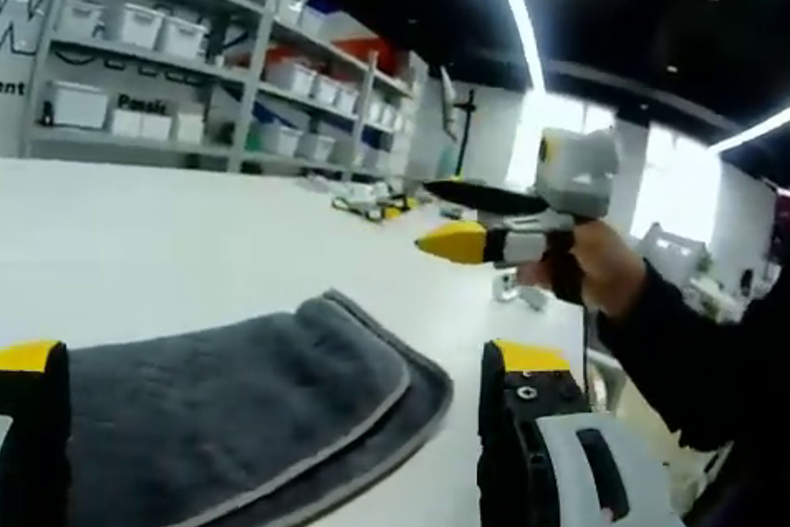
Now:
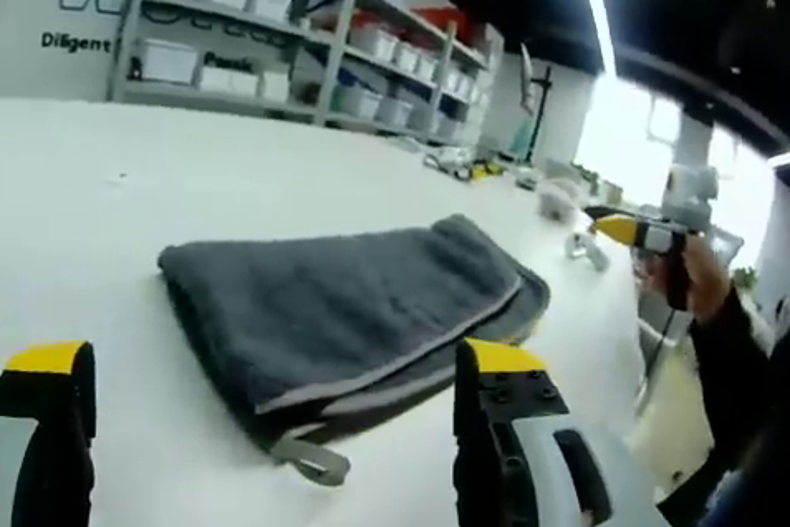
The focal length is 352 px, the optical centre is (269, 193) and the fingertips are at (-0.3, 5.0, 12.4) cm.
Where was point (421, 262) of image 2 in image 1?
[258, 373]
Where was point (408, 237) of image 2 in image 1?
[252, 335]
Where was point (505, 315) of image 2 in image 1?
[379, 435]
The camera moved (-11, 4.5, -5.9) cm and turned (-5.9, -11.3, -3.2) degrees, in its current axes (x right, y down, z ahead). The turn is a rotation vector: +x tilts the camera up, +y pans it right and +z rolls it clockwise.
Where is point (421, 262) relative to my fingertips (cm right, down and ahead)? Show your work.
Same point in image 1: (258, 373)
Lens distortion: too large to triangulate
Estimated depth: about 30.5 cm
Right of the camera: about 14.3 cm
Down from the camera: about 6.5 cm
From the fingertips = (right, down, depth) - fingertips = (14.3, 6.5, 30.5) - (-0.3, 5.0, 12.4) = (14.6, 1.5, 18.1) cm
Would the fingertips close on that exact spot? no
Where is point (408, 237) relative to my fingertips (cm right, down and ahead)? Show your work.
Same point in image 1: (252, 335)
Lens distortion: too large to triangulate
Estimated depth: about 35.0 cm
Right of the camera: about 14.6 cm
Down from the camera: about 4.7 cm
From the fingertips = (right, down, depth) - fingertips = (14.6, 4.7, 35.0) - (-0.3, 5.0, 12.4) = (14.9, -0.3, 22.6) cm
Would the fingertips close on that exact spot? no
